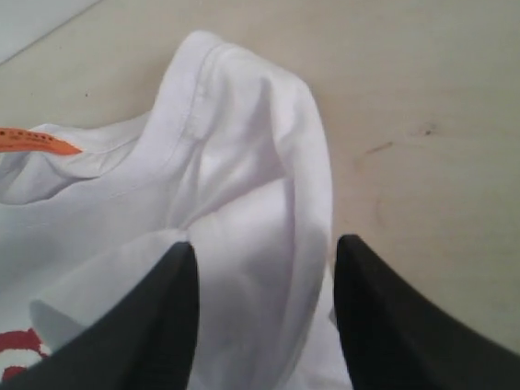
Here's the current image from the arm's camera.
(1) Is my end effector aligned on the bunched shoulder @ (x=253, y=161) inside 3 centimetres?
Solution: Yes.
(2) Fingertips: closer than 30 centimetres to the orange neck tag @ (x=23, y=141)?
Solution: Yes.
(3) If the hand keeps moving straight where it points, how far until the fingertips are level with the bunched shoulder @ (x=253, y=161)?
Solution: About 2.1 inches.
